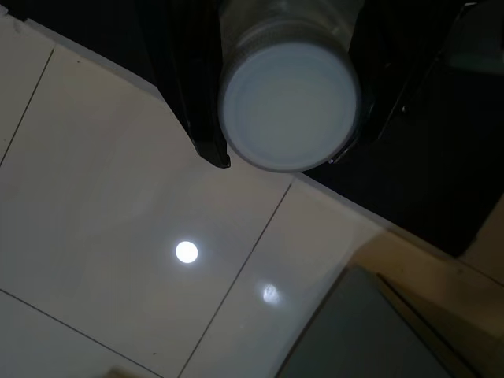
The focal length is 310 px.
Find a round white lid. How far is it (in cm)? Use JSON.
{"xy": [289, 100], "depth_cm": 7.1}
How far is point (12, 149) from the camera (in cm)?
72.2
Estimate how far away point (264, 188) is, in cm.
71.9
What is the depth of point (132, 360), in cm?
78.5
